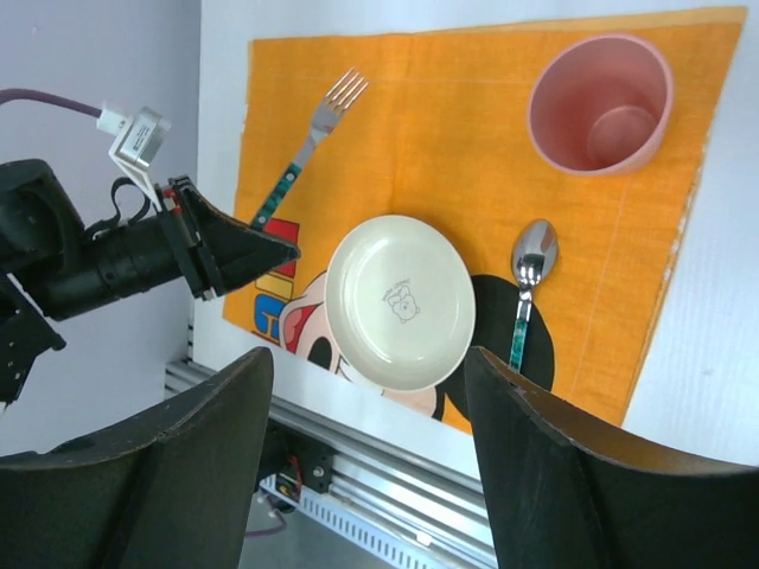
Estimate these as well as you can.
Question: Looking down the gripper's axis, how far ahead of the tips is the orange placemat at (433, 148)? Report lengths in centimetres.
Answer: Approximately 35.6 centimetres.

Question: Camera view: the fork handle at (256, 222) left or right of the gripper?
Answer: Left.

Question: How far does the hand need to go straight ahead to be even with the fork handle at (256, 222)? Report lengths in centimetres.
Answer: Approximately 23.7 centimetres.

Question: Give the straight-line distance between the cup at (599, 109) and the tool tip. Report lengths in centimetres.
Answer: Approximately 35.7 centimetres.

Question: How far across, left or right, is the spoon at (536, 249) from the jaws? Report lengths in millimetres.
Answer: 155 millimetres to the right.

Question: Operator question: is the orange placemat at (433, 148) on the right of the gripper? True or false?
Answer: True.

